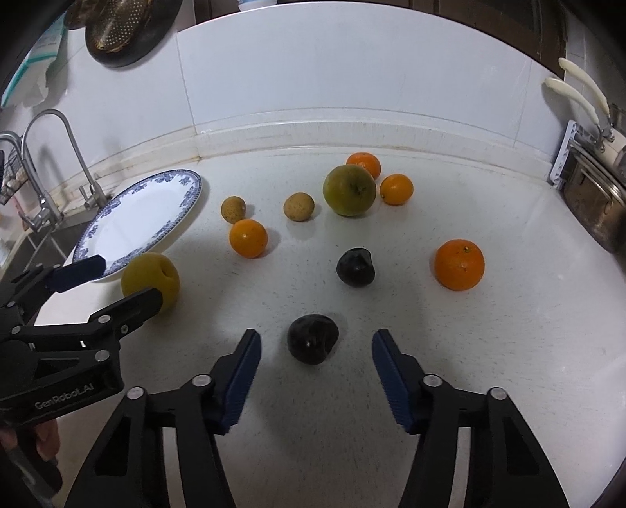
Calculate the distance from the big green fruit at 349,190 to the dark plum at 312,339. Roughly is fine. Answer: Looks like 13 cm.
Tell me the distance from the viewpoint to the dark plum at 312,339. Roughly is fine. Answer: About 13 cm.
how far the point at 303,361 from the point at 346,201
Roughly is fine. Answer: Approximately 14 cm.
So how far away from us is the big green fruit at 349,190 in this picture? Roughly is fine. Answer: Maybe 20 cm.
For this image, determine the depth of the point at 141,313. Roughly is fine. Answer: It's roughly 11 cm from the lens.
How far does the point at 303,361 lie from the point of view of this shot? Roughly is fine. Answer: Its depth is about 13 cm.
